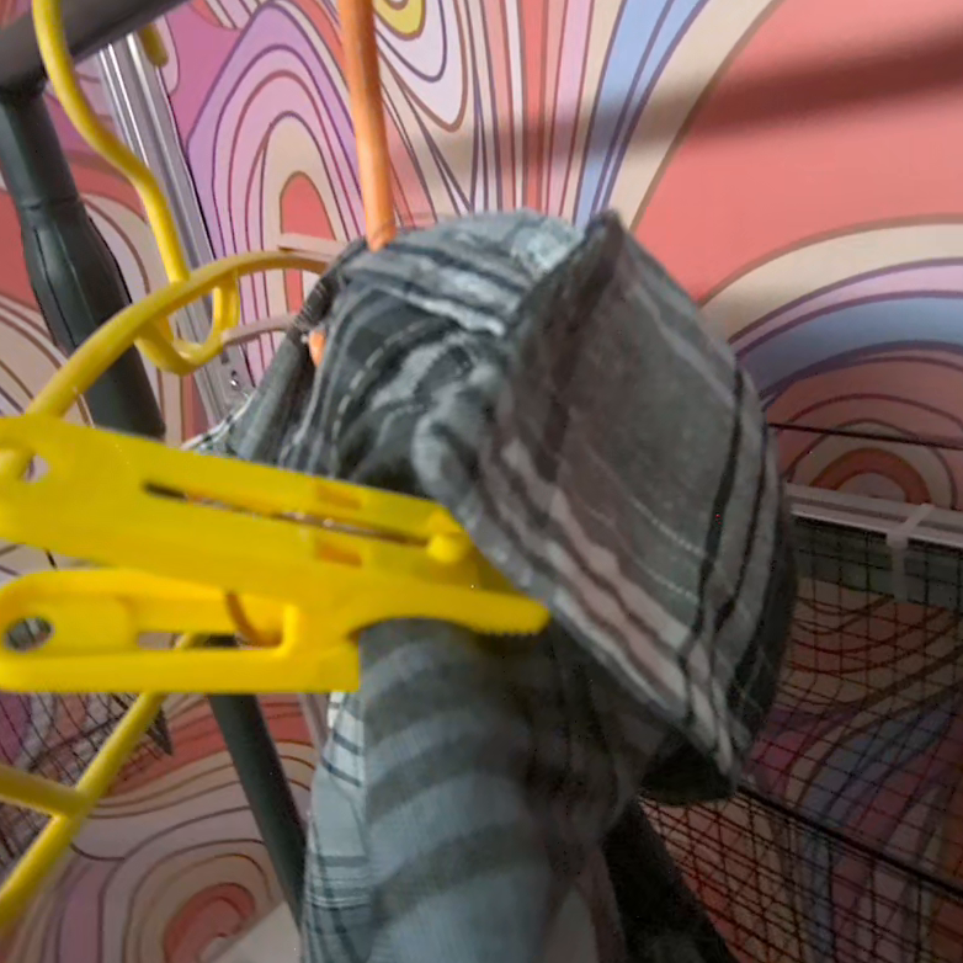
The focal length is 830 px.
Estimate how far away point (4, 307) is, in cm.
64.5
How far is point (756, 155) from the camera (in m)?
0.390
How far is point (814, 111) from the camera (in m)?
0.364
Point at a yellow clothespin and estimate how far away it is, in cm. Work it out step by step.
Pixel: (238, 551)
Endpoints: (247, 692), (248, 463)
Size in the image = sqrt((248 - 247)**2 + (692 - 463)**2) = 229 px
Physical size ~ 2.1 cm
Distance from the camera = focal length * physical size / size in the image = 830 * 2.1 / 229 = 7.6 cm
